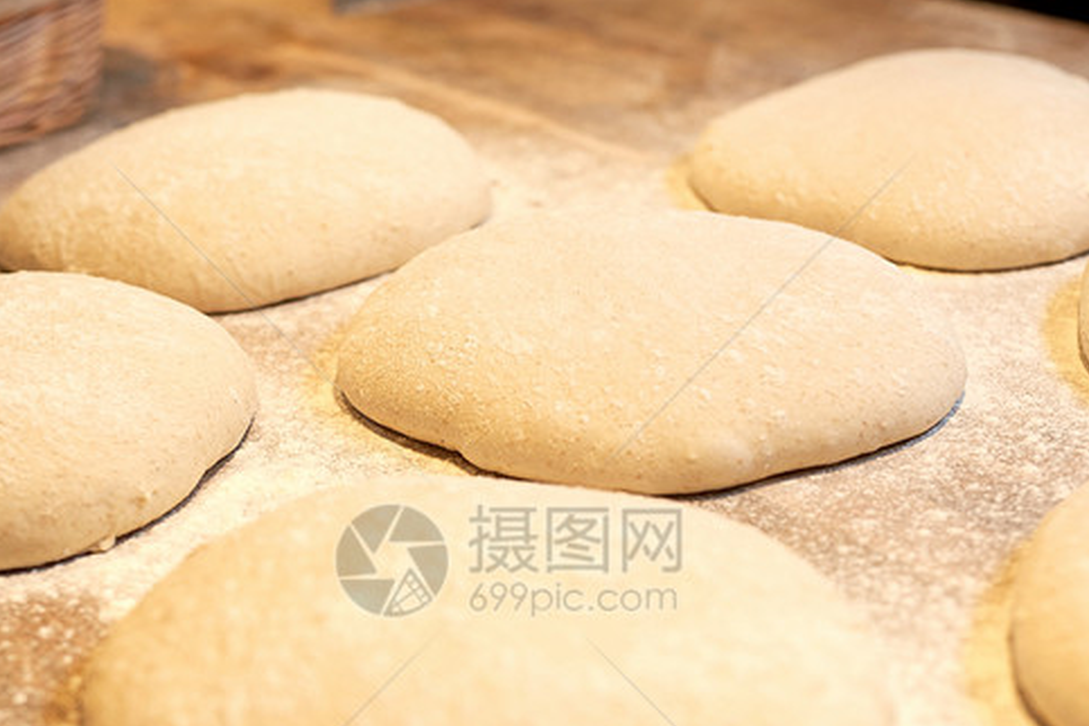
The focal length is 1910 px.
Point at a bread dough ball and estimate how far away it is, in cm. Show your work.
Pixel: (488, 715)
Endpoints: (82, 715), (887, 709)
Size in the image = √((887 − 82)² + (715 − 709)²) = 805 px
Actual size ≈ 22.0 cm
Distance from the camera = focal length × actual size / size in the image = 1910 × 22.0 / 805 = 52.2 cm
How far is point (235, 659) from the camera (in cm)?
53.9
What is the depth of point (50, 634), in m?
0.601
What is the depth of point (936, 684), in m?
0.572
